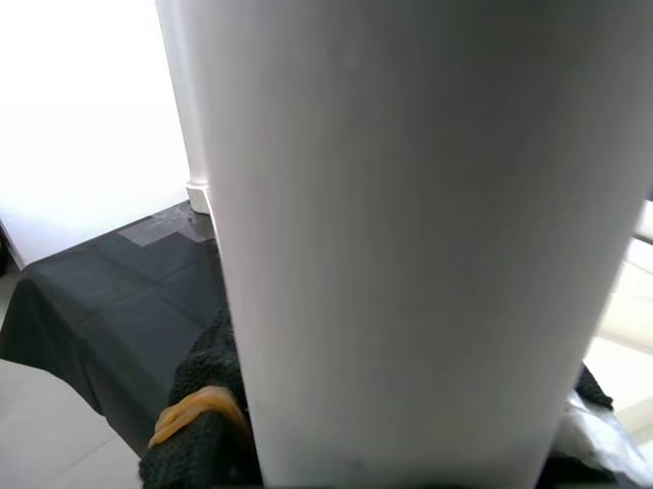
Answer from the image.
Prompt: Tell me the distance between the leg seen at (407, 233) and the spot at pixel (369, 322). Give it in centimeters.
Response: 1.3 centimeters

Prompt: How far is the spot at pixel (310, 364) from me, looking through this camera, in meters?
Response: 0.056 meters

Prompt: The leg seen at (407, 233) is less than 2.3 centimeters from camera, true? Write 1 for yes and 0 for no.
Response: 0

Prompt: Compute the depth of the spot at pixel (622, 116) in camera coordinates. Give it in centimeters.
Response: 4.1 centimeters

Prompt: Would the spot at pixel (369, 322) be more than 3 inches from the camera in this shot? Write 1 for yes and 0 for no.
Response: 0

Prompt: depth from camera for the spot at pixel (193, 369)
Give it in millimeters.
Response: 68 millimeters

